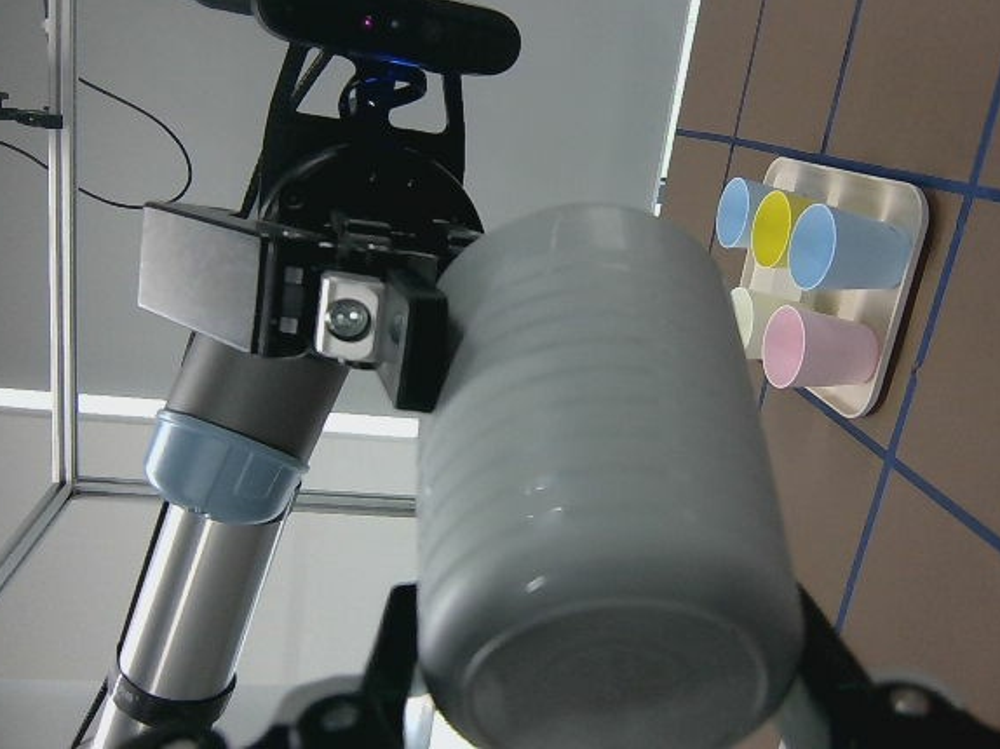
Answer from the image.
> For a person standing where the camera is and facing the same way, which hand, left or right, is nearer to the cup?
right
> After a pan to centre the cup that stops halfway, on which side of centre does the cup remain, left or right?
right
